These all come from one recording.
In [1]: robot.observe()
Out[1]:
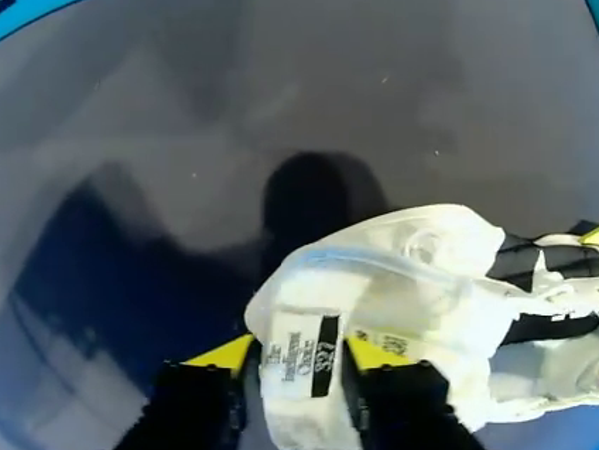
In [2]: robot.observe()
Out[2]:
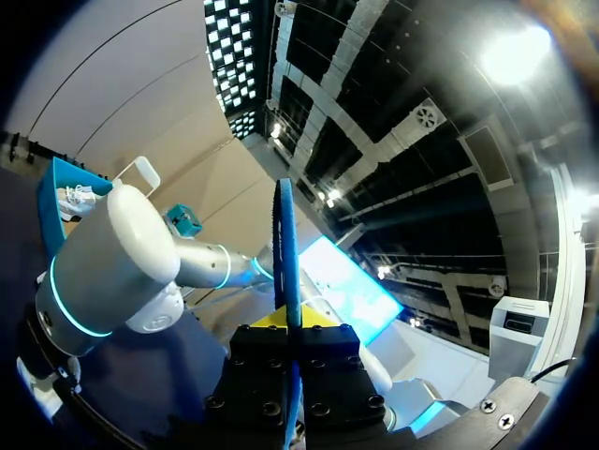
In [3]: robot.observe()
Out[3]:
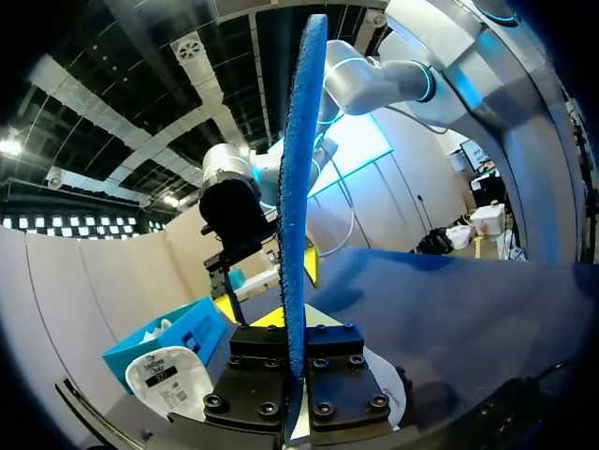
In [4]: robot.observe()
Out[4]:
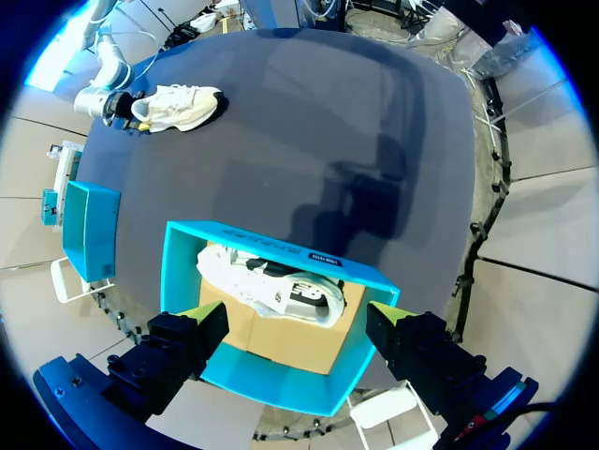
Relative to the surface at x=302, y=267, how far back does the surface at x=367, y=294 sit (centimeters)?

10.5 centimetres

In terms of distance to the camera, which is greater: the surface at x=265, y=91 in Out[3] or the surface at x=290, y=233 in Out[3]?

the surface at x=265, y=91 in Out[3]

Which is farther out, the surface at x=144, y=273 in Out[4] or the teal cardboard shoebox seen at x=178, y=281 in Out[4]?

the surface at x=144, y=273 in Out[4]

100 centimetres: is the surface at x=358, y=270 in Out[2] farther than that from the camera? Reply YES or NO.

YES

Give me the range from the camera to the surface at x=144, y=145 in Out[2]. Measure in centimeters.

161.4 centimetres

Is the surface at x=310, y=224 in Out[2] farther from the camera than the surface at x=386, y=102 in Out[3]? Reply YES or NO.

YES

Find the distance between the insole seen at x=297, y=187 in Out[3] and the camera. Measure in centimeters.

5.2 centimetres

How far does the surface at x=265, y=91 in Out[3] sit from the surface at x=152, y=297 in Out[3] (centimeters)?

484.5 centimetres

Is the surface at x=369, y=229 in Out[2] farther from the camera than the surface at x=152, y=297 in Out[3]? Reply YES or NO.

YES

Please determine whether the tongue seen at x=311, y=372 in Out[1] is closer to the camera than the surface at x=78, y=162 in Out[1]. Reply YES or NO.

YES

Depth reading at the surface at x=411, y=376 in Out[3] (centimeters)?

15.3 centimetres

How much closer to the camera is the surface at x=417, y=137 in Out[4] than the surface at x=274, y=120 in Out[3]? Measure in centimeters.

490.2 centimetres

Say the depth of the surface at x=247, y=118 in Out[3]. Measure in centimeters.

481.5 centimetres

